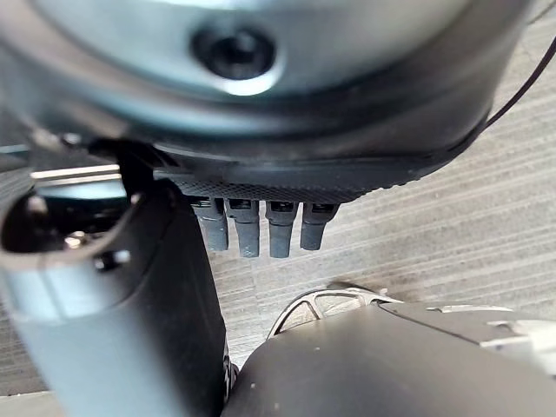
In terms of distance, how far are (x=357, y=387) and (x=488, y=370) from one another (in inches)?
1.73

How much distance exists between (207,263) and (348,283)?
0.558 metres

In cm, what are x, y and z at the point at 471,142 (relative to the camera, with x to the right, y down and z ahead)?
(5.6, -2.2, 7.6)

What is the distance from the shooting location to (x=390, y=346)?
4.59 inches

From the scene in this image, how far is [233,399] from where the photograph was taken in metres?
0.093

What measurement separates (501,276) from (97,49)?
664mm

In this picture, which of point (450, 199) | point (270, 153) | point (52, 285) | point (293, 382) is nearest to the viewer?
point (52, 285)

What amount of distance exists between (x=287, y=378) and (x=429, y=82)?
10.4cm

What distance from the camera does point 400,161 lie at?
71 millimetres

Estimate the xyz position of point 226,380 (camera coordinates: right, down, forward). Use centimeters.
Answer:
(-1.4, 4.3, 7.0)

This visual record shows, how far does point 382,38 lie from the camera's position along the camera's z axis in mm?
42

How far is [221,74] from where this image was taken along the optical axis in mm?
45

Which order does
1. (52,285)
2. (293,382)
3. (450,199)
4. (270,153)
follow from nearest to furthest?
(52,285)
(270,153)
(293,382)
(450,199)

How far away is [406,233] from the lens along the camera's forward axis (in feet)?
1.820

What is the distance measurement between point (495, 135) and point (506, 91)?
0.311ft

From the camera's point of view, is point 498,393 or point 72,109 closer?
point 72,109

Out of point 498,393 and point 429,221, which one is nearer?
point 498,393

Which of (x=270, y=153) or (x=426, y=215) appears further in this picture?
(x=426, y=215)

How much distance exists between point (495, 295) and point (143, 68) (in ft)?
2.162

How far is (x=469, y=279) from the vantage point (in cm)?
51.5

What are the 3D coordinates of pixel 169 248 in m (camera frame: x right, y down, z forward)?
(-0.021, 0.006, 0.052)

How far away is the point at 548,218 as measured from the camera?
1.597ft

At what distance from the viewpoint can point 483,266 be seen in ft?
1.676
